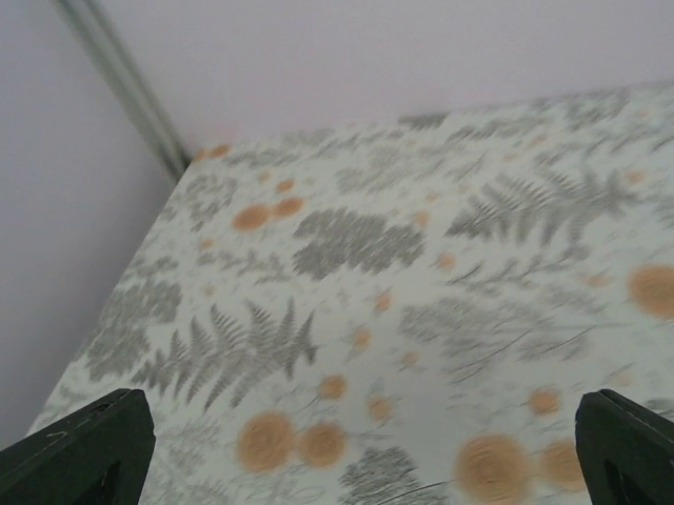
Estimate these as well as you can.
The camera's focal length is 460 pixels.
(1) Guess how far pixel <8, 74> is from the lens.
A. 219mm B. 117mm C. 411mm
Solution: C.
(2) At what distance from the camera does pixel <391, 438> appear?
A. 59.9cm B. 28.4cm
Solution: B.
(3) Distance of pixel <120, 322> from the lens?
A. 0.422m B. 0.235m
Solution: A.
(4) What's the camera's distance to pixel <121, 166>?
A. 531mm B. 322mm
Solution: A.
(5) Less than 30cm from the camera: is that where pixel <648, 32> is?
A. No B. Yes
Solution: A.
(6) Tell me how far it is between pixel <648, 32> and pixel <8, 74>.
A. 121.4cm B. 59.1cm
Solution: B.
